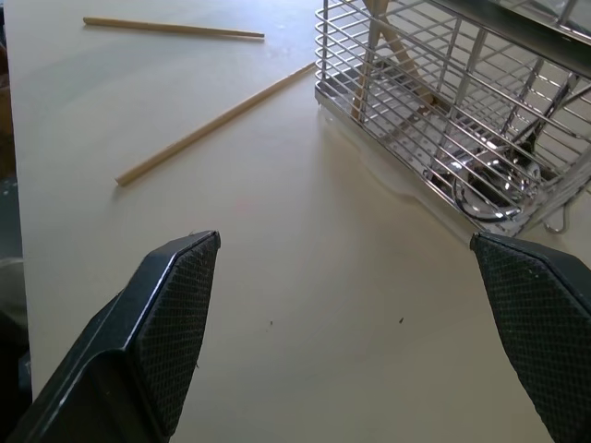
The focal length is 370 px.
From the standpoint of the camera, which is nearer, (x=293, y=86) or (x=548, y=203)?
(x=548, y=203)

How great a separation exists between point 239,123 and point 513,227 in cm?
23.1

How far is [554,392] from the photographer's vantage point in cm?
6.8

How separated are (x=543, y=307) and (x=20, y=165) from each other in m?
0.38

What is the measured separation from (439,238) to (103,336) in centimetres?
22.7

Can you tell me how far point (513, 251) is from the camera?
82 millimetres

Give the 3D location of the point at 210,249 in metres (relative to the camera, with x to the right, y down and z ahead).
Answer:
(-0.021, 0.007, 0.096)

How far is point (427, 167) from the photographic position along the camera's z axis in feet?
0.79

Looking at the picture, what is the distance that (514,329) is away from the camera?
0.08m

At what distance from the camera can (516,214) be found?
21.6 centimetres

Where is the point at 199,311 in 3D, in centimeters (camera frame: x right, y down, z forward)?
(-2.2, 2.1, 8.6)

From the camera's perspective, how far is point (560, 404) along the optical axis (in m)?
0.07

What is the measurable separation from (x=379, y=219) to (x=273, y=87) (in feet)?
0.61

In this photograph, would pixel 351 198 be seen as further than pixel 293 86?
No

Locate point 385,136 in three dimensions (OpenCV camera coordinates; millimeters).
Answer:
(77, -70, 298)

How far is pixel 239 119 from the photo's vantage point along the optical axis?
1.088ft

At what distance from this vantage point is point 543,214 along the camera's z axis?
8.93 inches

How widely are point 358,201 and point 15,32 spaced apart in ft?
1.59

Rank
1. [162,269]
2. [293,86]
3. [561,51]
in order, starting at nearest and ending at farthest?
1. [162,269]
2. [561,51]
3. [293,86]

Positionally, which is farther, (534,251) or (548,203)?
(548,203)

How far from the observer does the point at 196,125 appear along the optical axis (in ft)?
1.08

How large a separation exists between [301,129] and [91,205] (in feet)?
0.59

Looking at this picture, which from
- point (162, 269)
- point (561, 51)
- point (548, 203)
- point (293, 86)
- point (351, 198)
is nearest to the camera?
point (162, 269)
